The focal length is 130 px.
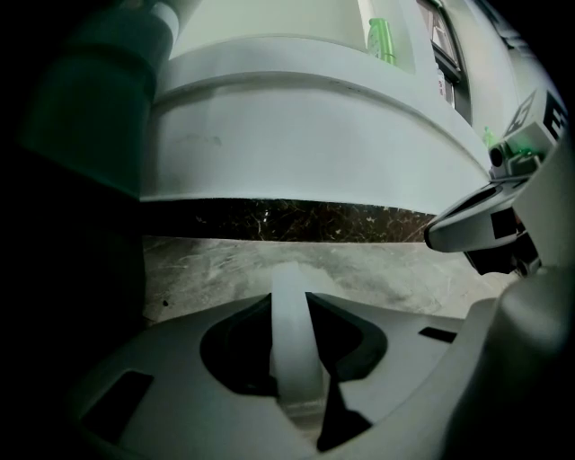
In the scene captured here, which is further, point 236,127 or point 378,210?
point 378,210

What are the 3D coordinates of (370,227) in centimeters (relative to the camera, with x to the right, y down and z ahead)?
(19.4, -0.2, 29.0)

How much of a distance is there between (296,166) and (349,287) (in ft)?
0.751

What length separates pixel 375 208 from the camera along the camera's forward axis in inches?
10.61

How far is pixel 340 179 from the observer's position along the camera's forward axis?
250 mm

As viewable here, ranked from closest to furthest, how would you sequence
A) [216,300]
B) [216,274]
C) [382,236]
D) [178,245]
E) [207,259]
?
[216,300] < [216,274] < [207,259] < [178,245] < [382,236]

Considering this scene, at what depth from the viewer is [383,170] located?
24.1cm

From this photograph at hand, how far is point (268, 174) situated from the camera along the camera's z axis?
0.245 metres

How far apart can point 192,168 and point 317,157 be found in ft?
0.824

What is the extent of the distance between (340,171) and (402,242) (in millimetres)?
274

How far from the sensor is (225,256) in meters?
0.237

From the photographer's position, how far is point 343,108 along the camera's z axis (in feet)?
0.634

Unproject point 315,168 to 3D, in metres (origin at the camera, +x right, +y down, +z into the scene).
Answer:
(0.053, -0.115, 0.242)

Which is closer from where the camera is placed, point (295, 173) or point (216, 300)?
point (216, 300)

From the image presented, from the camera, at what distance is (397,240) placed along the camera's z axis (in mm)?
310

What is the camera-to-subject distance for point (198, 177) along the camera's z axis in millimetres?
240

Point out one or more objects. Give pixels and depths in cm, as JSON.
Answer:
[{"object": "dark skirting strip", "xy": [296, 220], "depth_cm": 27.5}]

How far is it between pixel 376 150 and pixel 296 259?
0.273m
